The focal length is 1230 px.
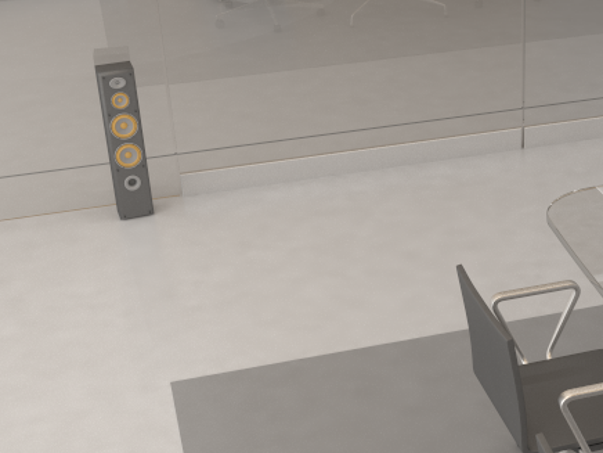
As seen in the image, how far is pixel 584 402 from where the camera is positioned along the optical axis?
344 cm

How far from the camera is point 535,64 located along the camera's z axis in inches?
235

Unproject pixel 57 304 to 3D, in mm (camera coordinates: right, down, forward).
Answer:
(-969, 311, 5071)

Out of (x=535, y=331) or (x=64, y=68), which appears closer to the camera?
(x=535, y=331)

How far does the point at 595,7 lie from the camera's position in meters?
5.89

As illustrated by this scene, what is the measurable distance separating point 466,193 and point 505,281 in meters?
0.86

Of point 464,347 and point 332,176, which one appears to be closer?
point 464,347

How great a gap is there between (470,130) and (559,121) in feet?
1.55

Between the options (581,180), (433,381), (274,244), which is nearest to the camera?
(433,381)

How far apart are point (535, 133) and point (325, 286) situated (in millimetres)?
1685

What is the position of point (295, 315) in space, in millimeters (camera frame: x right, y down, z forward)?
(-22, 347, 4847)

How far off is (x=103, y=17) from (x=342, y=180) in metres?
1.34

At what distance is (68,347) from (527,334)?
68.3 inches

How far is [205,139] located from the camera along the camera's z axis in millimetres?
5805

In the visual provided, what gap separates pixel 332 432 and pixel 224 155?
6.76 ft

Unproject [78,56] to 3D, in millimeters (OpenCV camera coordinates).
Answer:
(-970, -746, 5538)

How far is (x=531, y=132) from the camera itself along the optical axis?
20.0ft

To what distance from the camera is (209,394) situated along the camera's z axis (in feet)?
14.4

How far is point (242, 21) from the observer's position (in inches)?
220

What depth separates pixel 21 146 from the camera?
5.67 meters

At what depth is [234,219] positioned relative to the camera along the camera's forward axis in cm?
564

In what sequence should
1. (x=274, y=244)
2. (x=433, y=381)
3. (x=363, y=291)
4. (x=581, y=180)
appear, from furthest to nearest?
(x=581, y=180)
(x=274, y=244)
(x=363, y=291)
(x=433, y=381)

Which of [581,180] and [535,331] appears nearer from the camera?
[535,331]
